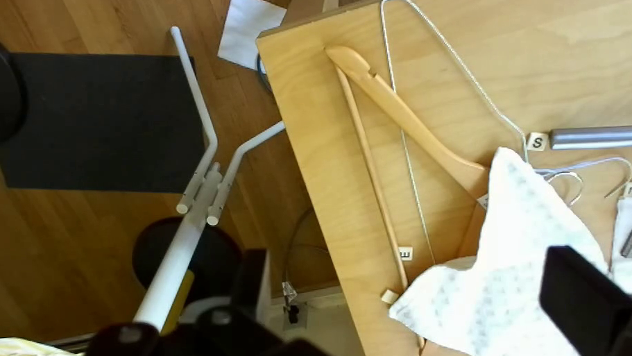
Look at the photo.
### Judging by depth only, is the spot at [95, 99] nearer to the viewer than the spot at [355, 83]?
No

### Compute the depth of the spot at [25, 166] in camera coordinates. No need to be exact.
Roughly 1.5 m from the viewpoint.

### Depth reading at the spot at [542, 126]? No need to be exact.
Roughly 0.5 m.

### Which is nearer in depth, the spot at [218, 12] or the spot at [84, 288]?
The spot at [218, 12] is closer.

